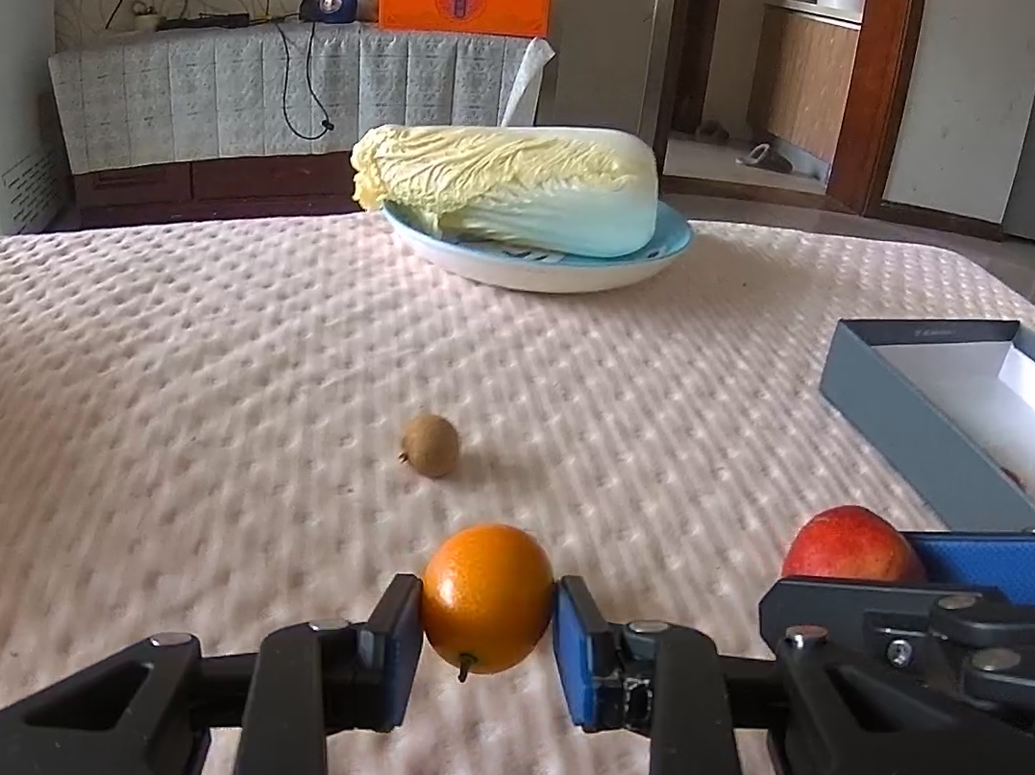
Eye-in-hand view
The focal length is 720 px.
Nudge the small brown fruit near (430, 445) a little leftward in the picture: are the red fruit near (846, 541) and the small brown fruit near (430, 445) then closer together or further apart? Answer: further apart
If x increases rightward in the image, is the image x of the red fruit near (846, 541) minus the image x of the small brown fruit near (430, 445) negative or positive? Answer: positive
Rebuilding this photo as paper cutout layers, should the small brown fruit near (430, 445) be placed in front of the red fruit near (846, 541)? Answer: no
